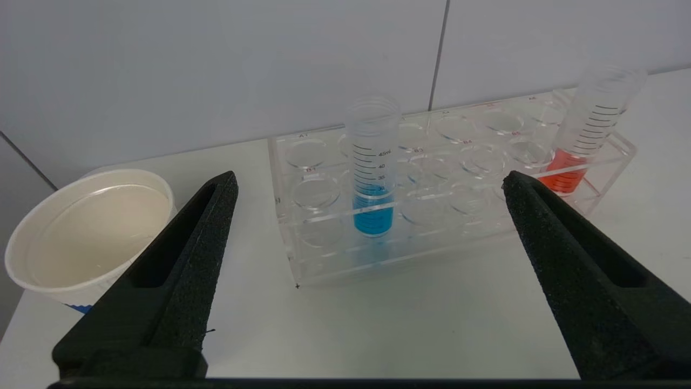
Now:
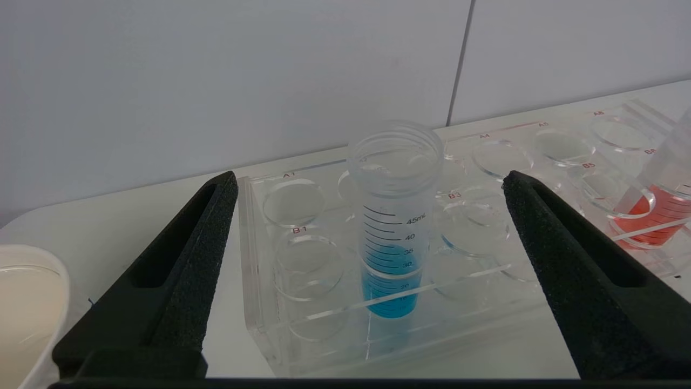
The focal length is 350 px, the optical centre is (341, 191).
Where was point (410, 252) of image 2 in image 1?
[382, 178]
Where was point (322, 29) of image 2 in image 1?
[328, 30]
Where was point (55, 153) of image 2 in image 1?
[120, 122]
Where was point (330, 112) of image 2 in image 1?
[333, 96]
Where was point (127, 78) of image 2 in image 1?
[180, 65]
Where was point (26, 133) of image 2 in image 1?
[102, 106]
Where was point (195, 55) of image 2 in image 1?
[232, 48]
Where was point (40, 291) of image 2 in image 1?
[138, 205]
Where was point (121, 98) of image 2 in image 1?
[174, 80]
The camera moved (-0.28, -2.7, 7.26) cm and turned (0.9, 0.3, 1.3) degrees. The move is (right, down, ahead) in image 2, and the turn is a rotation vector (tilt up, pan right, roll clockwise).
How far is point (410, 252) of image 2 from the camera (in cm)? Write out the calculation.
In image 1: (382, 178)
Lens distortion: small
Without the rotation = (382, 178) rotated by (-0.9, -0.3, -1.3) degrees = (380, 183)
Parallax in y = 183 − 252 = -69 px
Pixels from centre = 183 − 191 = -8 px
Depth = (focal length × move down − pixels from centre × move ahead) ÷ parallax = (350 × (-2.7) − (-8) × 7.26) ÷ (-69) = (-945 − (-58.08)) ÷ (-69) = -886.92 ÷ (-69) = 12.9 cm
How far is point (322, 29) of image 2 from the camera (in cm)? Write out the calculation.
In image 1: (328, 30)
Lens distortion: small
Without the rotation = (328, 30) rotated by (-0.9, -0.3, -1.3) degrees = (323, 37)
Parallax in y = 37 − 29 = 8 px, too small to triangulate
Depth by eye ≈ 23.0 cm
